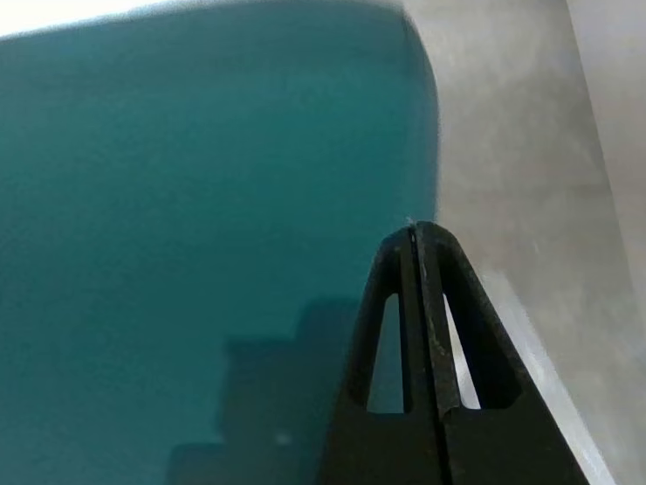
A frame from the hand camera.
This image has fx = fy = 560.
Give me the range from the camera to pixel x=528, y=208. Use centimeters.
Approx. 88.2 cm.
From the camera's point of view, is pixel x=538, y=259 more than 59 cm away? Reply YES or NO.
YES.
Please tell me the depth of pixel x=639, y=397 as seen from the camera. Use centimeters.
Approx. 66.8 cm.
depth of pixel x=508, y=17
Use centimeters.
Approx. 118.1 cm.
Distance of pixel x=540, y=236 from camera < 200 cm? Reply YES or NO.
YES.
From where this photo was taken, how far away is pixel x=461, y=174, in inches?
Approx. 37.5 in.
